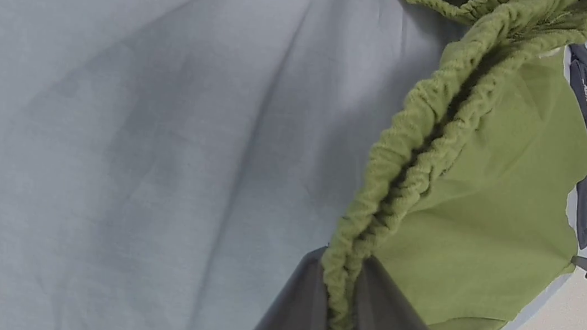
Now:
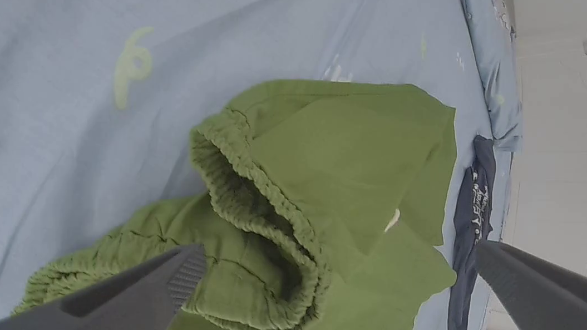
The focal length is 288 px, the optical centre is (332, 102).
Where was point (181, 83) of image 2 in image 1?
out of view
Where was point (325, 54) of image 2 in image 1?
out of view
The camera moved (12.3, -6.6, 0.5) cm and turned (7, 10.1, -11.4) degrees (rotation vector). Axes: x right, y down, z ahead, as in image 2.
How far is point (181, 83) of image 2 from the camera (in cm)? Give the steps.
Match in image 1: out of view, so can't triangulate
Estimated depth ≈ 17.8 cm
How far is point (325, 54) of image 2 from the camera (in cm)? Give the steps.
Match in image 1: out of view, so can't triangulate
Estimated depth ≈ 28.5 cm
